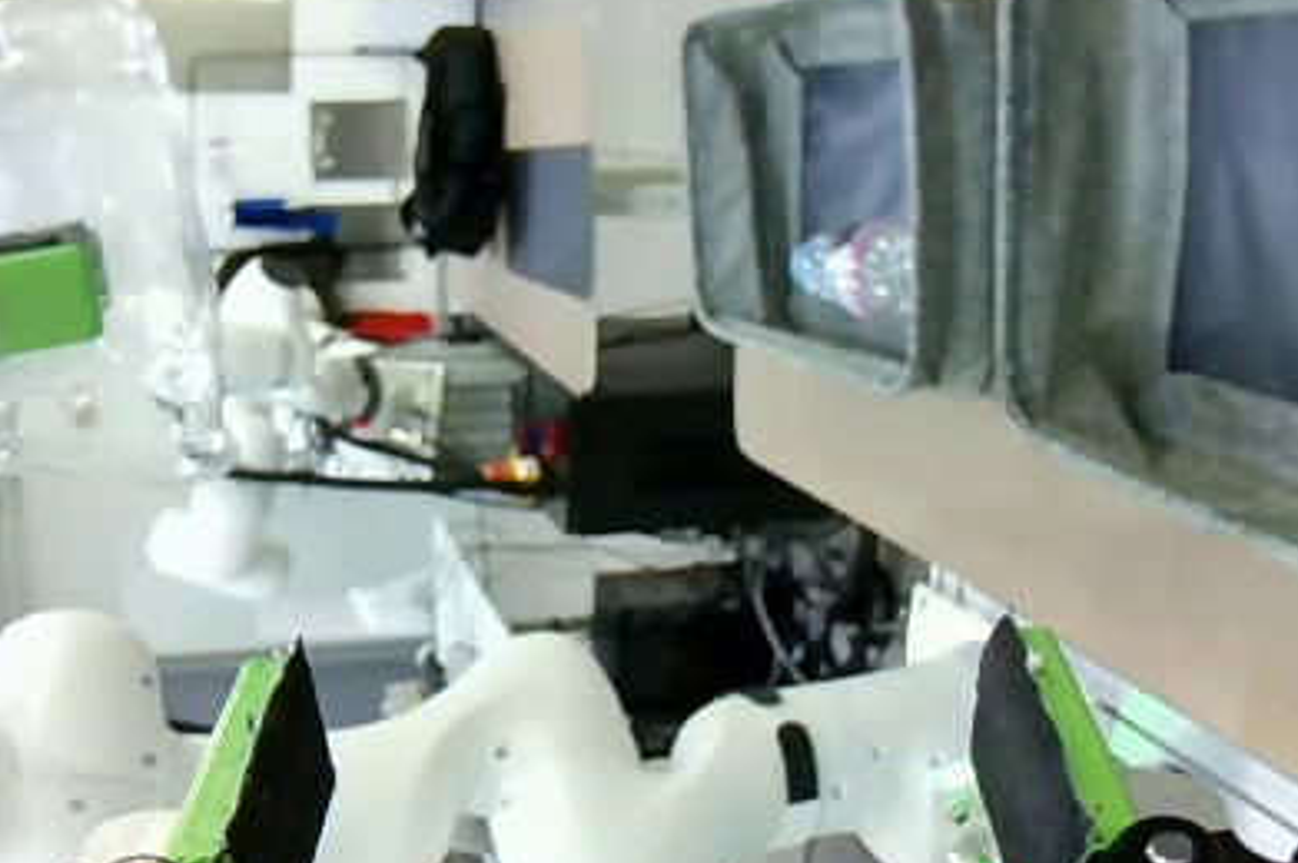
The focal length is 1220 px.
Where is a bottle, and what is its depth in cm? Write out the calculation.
Position in the image: (861, 270)
Edges: (853, 230), (853, 316)
Size in pixels = 316 - 230 = 86 px
True size ~ 5.0 cm
Distance from the camera = focal length * true size / size in pixels = 1220 * 5.0 / 86 = 70.9 cm
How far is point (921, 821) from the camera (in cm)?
79.3
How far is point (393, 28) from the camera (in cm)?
552.7
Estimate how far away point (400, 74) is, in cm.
550.9
